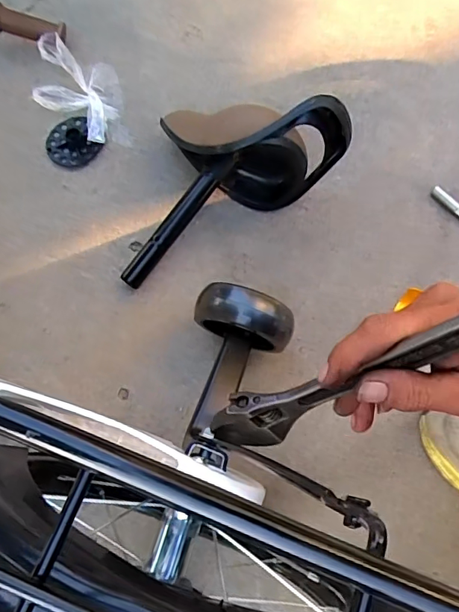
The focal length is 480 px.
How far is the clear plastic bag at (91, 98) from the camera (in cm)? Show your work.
Edge pixels: (40, 37), (130, 146)
Real span ≈ 17.5 cm
Span in the image = √((130 − 40)² + (146 − 37)²) = 141 px
Distance = focal length × real span ÷ span in the image = 480 × 17.5 ÷ 141 = 59.6 cm
